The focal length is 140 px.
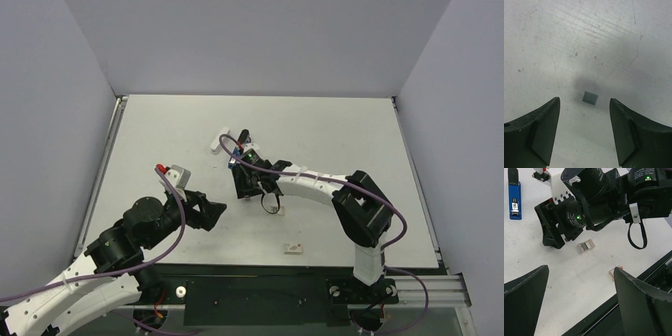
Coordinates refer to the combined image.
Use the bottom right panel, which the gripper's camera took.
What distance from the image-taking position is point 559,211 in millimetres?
270

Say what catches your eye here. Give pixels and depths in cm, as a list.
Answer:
- blue stapler [515,197]: 37.8 cm

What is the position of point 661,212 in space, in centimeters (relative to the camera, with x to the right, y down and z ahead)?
(11.1, -6.0, 20.8)

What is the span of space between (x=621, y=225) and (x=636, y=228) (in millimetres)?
75

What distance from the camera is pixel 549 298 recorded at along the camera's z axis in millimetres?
347

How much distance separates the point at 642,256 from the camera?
535mm

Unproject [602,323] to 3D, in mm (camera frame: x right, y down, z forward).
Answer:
(41, 197, 377)

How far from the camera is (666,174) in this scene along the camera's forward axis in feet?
0.609

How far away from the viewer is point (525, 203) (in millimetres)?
431

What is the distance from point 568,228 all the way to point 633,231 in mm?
364

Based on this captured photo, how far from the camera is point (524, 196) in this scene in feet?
1.443

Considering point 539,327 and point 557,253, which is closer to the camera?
point 539,327

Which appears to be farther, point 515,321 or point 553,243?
point 553,243

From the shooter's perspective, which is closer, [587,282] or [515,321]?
[515,321]

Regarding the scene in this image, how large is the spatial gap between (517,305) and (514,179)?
0.417m

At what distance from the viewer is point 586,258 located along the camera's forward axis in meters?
0.436

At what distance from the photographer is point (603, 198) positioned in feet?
0.696

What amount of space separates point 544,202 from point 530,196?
0.231 meters
